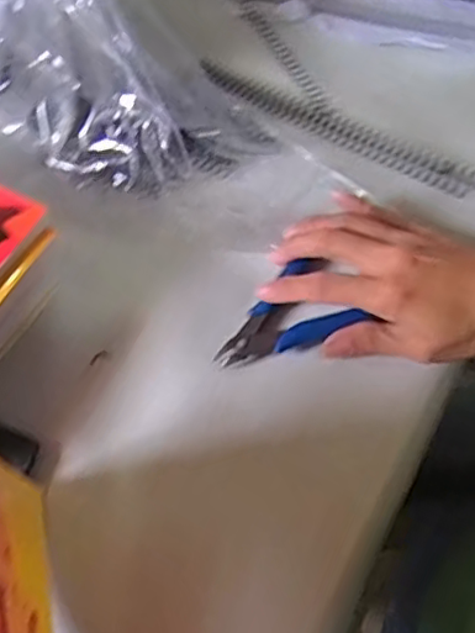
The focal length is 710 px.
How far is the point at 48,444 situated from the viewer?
1.328 ft

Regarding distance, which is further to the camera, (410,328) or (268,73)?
(268,73)

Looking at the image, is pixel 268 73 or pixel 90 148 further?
pixel 268 73

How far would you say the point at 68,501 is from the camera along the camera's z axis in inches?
15.33

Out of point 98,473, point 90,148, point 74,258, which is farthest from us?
point 74,258

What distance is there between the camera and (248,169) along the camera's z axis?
0.474 metres

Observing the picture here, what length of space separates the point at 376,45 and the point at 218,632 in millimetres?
407

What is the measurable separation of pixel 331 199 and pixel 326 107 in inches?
3.73

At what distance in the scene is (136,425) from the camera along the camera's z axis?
1.338 ft

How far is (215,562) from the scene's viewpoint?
1.241 feet

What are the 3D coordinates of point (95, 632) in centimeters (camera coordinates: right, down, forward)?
(-6.8, 14.9, 35.7)

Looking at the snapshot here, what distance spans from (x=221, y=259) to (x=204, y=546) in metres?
0.170

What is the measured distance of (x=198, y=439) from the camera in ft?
1.312

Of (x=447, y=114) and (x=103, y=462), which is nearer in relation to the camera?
(x=103, y=462)

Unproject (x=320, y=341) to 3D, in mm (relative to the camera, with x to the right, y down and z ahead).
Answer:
(47, 13, 412)

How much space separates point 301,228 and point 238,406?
0.375 ft

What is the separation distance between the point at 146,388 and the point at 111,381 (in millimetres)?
22

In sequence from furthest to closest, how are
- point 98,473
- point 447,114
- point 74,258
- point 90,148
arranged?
1. point 447,114
2. point 74,258
3. point 98,473
4. point 90,148

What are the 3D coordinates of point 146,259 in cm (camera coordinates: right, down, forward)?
(-5.9, -3.7, 45.4)

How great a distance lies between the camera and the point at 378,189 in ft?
1.528

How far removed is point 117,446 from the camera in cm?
40.3

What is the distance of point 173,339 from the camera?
43.1cm

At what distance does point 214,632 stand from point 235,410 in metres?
0.109
